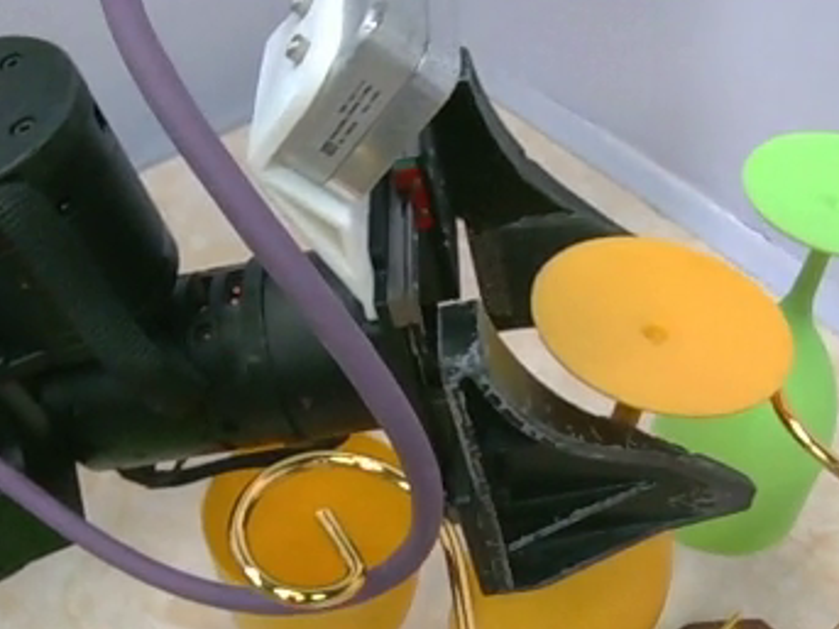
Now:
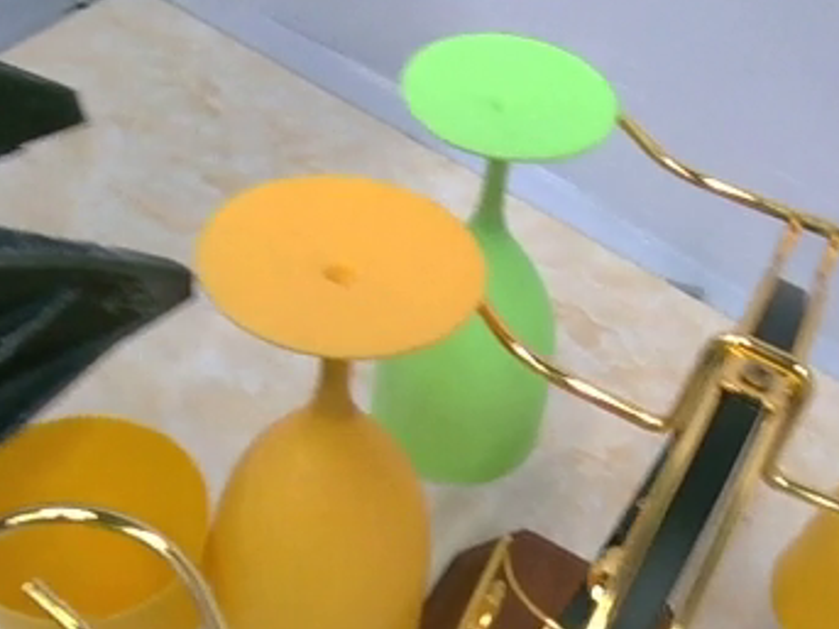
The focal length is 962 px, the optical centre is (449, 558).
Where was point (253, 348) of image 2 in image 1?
hidden
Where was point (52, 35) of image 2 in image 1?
hidden
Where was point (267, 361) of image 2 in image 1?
hidden
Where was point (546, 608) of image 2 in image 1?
out of view
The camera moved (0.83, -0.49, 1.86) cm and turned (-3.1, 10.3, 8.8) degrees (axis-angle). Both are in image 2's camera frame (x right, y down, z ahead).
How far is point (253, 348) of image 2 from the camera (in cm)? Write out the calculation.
In image 1: hidden, so can't triangulate
Depth by eye ≈ 57.5 cm
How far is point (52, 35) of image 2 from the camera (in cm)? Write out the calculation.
In image 1: hidden, so can't triangulate
Depth by eye ≈ 70.0 cm
